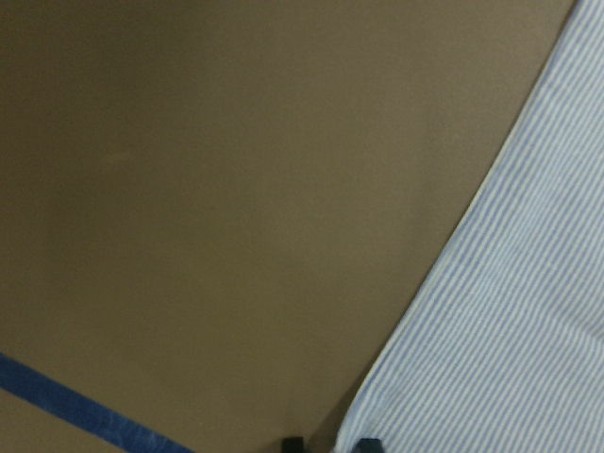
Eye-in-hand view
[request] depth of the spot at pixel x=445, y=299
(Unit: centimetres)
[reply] I'd estimate 15.2 cm.
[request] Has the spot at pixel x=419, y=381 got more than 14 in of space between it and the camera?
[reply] no
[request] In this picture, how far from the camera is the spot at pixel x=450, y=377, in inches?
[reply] That's 6.0 in.
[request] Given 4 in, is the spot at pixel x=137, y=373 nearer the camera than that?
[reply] no
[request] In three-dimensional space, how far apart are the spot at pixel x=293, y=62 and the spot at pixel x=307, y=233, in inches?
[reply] Approximately 2.2 in.
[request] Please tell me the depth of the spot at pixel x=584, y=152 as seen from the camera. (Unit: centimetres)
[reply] About 15.6 cm from the camera.
